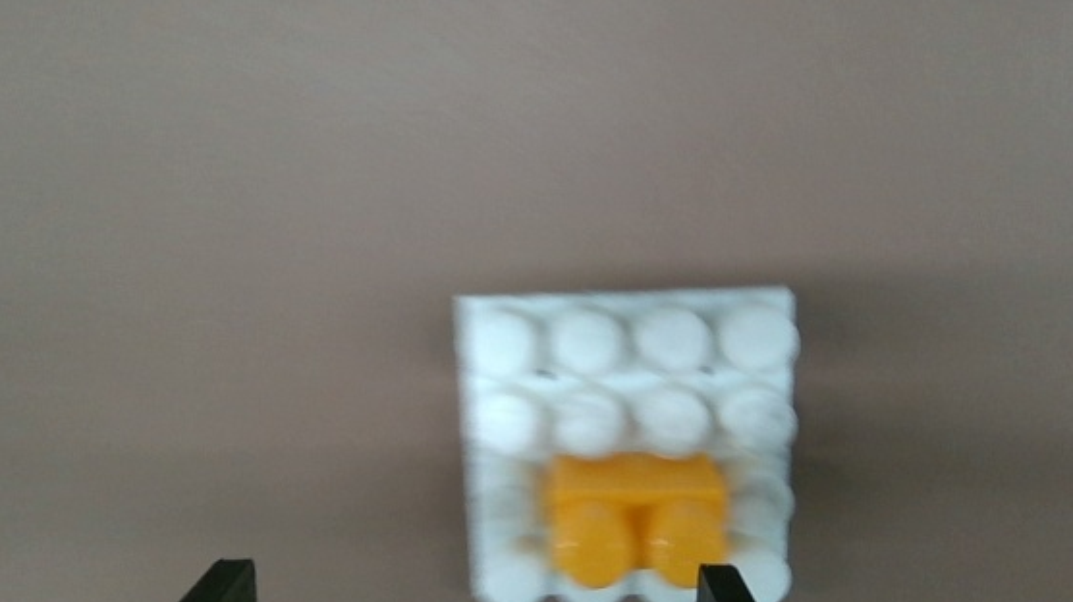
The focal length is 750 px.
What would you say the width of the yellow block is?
4.2 centimetres
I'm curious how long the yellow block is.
6.2 centimetres
